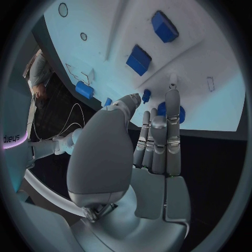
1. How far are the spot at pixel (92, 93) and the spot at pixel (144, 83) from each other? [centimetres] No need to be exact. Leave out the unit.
20
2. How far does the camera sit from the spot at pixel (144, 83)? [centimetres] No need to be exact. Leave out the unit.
11
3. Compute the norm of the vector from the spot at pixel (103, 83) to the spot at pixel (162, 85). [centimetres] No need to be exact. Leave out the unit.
14
